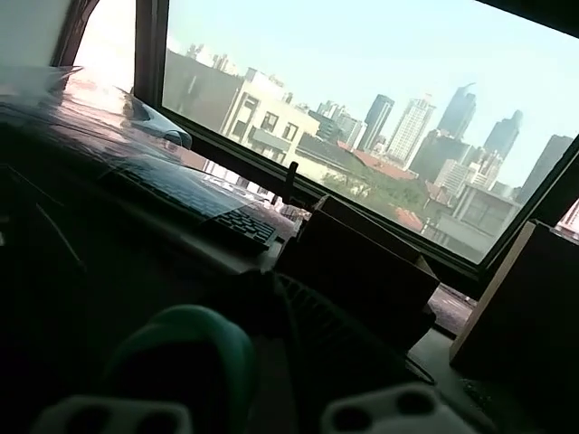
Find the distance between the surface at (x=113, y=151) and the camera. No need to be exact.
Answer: 56 centimetres
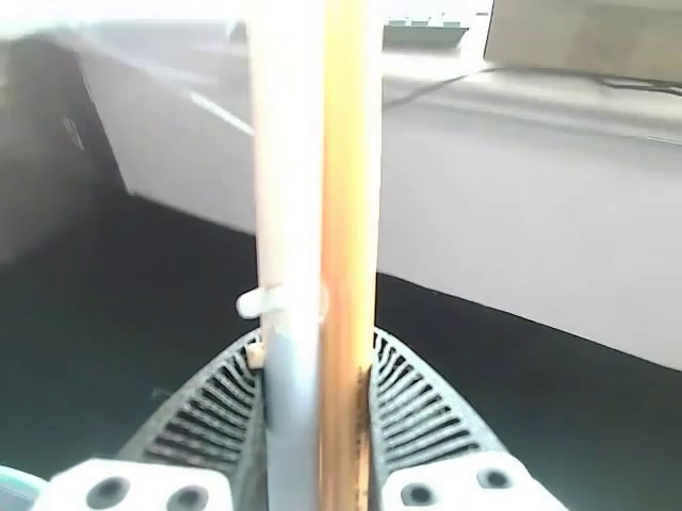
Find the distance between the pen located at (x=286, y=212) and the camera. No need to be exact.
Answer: 10 centimetres
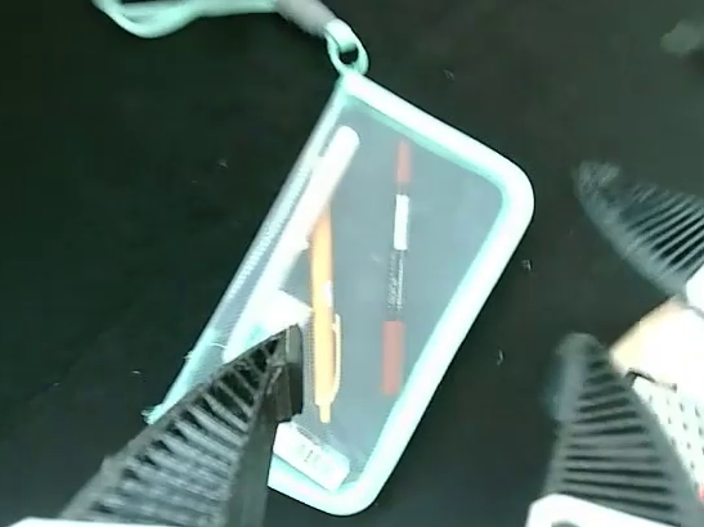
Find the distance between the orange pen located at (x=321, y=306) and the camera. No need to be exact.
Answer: 37 centimetres
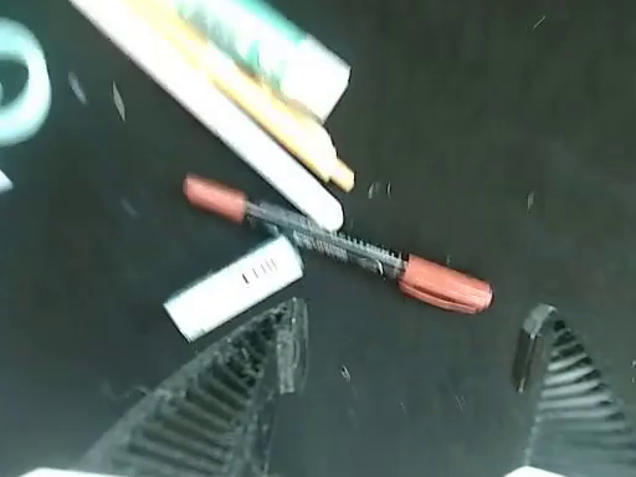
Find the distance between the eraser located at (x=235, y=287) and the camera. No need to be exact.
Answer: 25 centimetres
